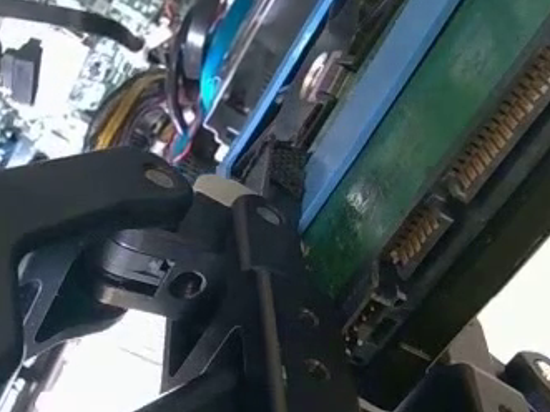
Q: how far is it the spot at (132, 123) to the spot at (150, 132)
Measure in centimetres. Return JSON.
A: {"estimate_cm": 2}
Q: What's the distance to the spot at (215, 9) from the camera position, in centimetres? Return JSON.
A: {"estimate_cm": 26}
Q: Using depth, how far is the spot at (482, 90) from the spot at (250, 374), in centimetres? Return JSON.
A: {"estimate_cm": 5}
Q: what depth is the spot at (250, 374) at
Measure in centimetres. Return JSON.
A: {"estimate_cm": 8}
Q: How far is the spot at (329, 259) from where the picture was taken, in centimetres? Return JSON.
A: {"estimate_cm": 12}
Q: Is the camera more than 20 cm away from the spot at (150, 132)? Return JSON.
A: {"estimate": true}
Q: Checking: how far is the spot at (276, 235) from my camera right now, in centimetres? Return JSON.
A: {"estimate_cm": 11}
